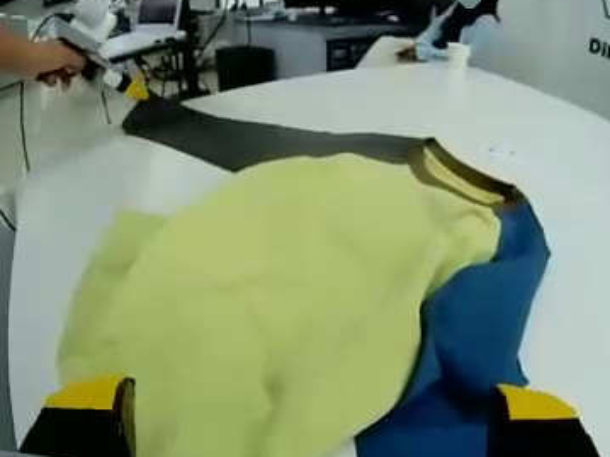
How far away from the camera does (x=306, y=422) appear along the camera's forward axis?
16.2 cm

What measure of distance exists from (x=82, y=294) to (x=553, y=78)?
9.155 ft

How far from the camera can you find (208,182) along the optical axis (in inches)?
15.07

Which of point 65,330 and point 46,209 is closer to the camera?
point 65,330

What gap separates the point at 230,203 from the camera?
0.309 metres

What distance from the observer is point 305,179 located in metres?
0.354

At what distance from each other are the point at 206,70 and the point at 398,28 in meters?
2.543

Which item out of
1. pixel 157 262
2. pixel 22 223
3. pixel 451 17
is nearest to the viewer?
pixel 157 262

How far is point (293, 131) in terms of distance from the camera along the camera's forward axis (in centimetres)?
48.9

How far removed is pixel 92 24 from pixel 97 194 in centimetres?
25.6

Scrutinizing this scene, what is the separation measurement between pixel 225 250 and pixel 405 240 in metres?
0.147

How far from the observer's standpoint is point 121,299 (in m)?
0.229

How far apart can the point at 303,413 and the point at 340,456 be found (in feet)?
0.103

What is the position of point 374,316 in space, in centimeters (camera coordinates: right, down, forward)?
(3.9, 5.0, 19.5)

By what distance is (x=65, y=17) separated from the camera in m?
0.362

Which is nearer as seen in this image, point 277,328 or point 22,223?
point 277,328

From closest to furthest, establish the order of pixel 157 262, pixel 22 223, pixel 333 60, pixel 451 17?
pixel 157 262
pixel 22 223
pixel 451 17
pixel 333 60

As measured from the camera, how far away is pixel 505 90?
758 mm

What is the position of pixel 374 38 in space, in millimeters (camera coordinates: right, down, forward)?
(471, -1282, 2154)

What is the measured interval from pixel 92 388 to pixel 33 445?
3.1cm

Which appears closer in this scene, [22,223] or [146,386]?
[146,386]

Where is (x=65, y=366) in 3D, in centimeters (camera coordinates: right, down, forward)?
(-16.1, 9.4, 19.0)

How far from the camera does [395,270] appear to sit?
0.262m
